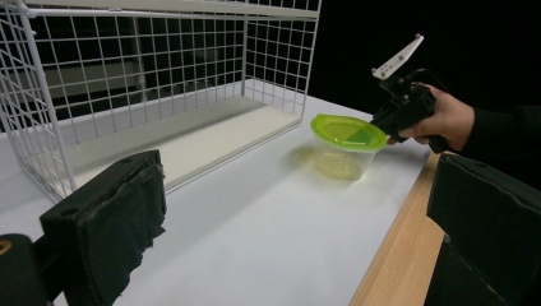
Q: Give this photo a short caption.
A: Green-lidded container beside a wire rack
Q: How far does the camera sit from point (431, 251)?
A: 0.311 m.
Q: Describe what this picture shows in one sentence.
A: A hand holding a black device reaches toward a clear container with a green lid on a white table, next to a white wire rack, with dark gripper fingers at the edges of the view.
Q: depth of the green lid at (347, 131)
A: 0.428 m.
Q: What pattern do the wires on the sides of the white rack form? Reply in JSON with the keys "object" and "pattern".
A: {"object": "white wire rack", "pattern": "grid"}
